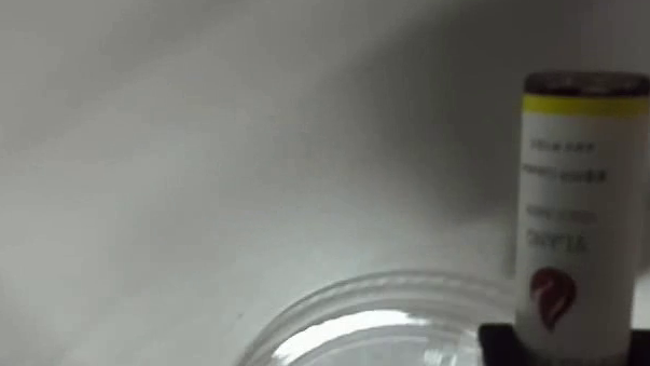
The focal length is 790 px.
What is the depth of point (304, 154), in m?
0.203
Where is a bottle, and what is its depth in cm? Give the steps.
Pixel: (582, 234)
Edge pixels: (516, 225), (639, 233)
Apparent span = √((639 − 516)² + (233 − 225)²) = 123 px
Physical span ≈ 2.3 cm
Depth = focal length × physical span / apparent span = 790 × 2.3 / 123 = 14.8 cm
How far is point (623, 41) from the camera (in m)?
0.190
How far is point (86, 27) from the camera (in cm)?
19.5
